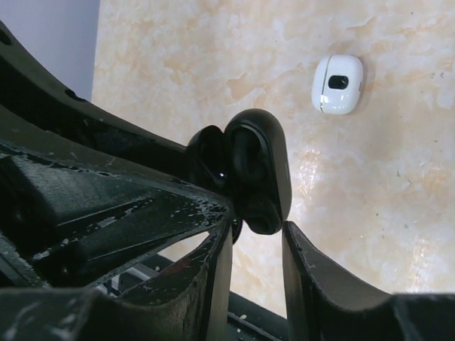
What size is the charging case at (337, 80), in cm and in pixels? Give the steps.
Physical size ≈ 5.3 cm
Endpoints: (333, 114), (341, 55)
Apparent size = sqrt((341 - 333)^2 + (114 - 55)^2) = 60 px
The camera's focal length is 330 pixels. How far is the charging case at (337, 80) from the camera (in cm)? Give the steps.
Depth = focal length * physical size / apparent size = 330 * 5.3 / 60 = 29.1 cm
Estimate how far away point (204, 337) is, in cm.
7.2
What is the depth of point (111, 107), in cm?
52.5
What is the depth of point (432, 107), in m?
0.27
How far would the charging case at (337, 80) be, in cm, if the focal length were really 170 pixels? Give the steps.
Depth = focal length * physical size / apparent size = 170 * 5.3 / 60 = 15.0 cm
